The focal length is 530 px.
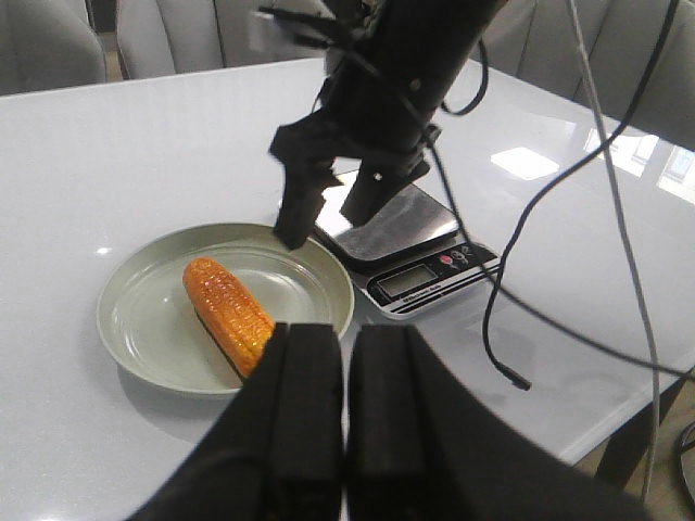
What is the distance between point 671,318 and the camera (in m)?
0.494

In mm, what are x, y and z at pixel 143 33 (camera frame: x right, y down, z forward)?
(-396, -394, 1039)

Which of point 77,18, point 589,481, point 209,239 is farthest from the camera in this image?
point 77,18

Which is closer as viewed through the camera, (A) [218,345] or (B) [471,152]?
(A) [218,345]

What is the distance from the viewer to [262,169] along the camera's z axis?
0.653m

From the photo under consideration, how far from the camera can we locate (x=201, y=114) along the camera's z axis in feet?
2.514

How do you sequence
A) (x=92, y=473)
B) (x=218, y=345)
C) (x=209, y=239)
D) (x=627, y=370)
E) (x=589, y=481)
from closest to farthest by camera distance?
(x=589, y=481)
(x=92, y=473)
(x=218, y=345)
(x=627, y=370)
(x=209, y=239)

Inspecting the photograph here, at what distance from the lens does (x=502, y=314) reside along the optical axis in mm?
478

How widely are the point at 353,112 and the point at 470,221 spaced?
311mm

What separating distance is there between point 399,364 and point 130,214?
1.685 ft

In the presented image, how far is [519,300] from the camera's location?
1.620 ft

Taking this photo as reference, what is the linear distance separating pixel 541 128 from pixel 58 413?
2.432 ft

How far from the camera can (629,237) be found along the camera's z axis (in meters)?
0.601

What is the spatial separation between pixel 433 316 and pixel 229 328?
0.597 feet

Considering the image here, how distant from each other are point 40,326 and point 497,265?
390 mm

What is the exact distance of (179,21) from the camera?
1118mm

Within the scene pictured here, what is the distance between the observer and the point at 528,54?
1.124m

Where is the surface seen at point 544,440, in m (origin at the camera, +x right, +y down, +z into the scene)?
(0.138, 0.143, 0.377)

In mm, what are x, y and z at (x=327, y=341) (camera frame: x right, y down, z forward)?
(-4, 20, 103)

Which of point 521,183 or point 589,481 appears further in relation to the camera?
point 521,183

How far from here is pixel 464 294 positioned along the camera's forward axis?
19.46 inches

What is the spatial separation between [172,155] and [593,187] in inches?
21.06

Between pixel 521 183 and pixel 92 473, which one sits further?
pixel 521 183
